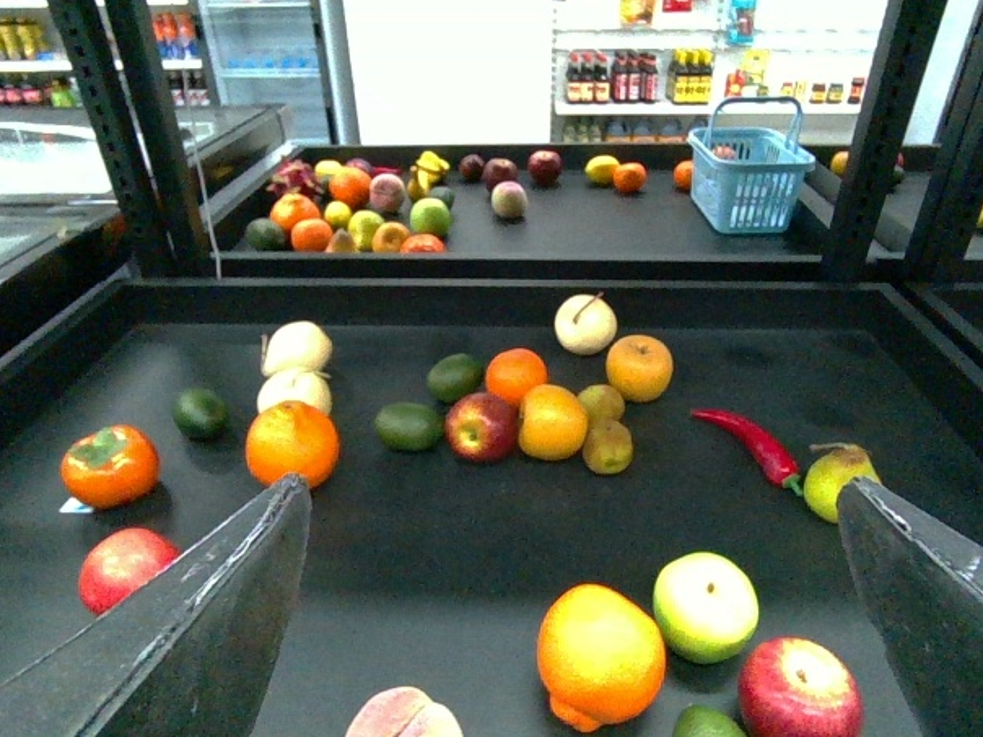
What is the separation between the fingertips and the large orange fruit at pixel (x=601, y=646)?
16.0in.

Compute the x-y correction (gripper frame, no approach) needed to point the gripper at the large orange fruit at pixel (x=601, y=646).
Right 2.0in, down 13.4in.

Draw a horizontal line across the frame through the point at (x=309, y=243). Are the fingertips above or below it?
Below.

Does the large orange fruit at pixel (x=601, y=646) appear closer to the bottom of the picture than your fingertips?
Yes.

